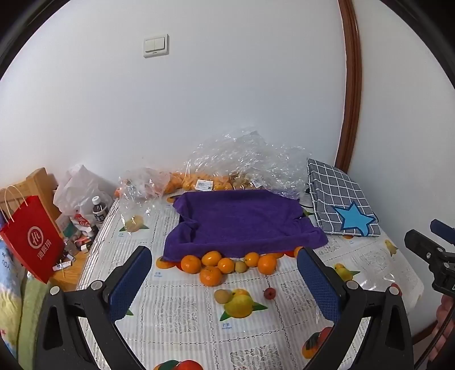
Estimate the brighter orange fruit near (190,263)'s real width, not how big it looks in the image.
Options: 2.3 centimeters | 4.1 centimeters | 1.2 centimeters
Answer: 4.1 centimeters
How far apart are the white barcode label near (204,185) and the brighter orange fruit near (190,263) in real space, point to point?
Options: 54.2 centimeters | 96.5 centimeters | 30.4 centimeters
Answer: 30.4 centimeters
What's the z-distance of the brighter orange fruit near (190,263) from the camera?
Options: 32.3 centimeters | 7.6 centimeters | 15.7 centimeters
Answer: 32.3 centimeters
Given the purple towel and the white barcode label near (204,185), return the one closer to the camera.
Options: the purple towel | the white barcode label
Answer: the purple towel
